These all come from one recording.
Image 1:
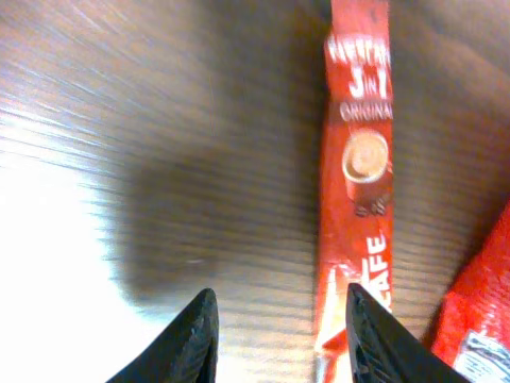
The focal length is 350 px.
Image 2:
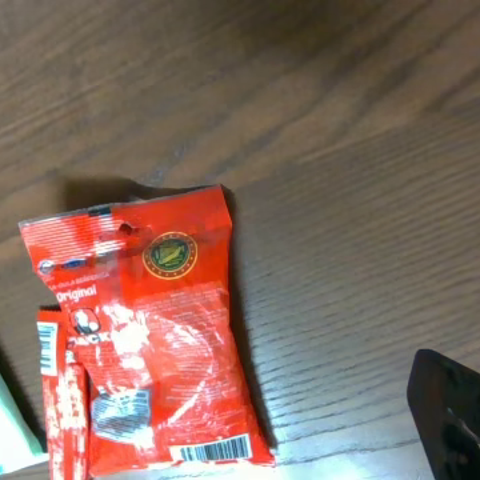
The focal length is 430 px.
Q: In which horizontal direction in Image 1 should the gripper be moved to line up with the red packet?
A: right
